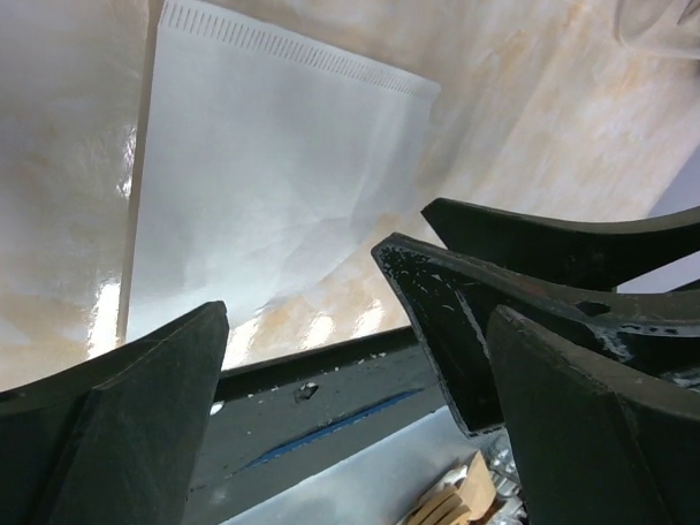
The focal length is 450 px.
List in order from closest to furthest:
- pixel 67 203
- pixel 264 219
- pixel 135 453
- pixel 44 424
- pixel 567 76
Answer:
pixel 44 424 < pixel 135 453 < pixel 67 203 < pixel 264 219 < pixel 567 76

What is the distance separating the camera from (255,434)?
26.0 centimetres

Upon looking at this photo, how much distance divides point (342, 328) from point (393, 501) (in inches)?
17.15

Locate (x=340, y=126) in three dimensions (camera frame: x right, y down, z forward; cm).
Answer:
(-0.4, -5.1, 16.9)

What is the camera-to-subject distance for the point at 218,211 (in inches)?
6.13

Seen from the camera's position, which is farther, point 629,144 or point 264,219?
point 629,144

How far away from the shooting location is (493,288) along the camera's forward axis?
0.512ft

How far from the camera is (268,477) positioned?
294 millimetres

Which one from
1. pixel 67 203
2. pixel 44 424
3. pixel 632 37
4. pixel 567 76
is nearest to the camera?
pixel 44 424

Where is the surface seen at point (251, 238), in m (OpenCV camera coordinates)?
(-0.038, -0.009, 0.174)

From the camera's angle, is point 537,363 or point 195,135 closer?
point 537,363

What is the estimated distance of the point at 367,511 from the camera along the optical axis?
1.751ft

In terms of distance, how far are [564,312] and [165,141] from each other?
0.429ft

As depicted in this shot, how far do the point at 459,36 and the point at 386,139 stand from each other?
0.168 feet

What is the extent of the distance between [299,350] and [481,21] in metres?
0.179

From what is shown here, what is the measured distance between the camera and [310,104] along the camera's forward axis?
15.5cm

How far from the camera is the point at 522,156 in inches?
11.01

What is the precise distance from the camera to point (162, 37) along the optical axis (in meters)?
0.113

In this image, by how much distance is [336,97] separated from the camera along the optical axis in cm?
16.1

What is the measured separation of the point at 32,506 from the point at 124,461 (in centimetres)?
2.1

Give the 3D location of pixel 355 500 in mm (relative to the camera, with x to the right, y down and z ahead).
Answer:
(5, 248, 469)

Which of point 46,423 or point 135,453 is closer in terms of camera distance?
point 46,423

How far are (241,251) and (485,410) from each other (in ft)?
0.363
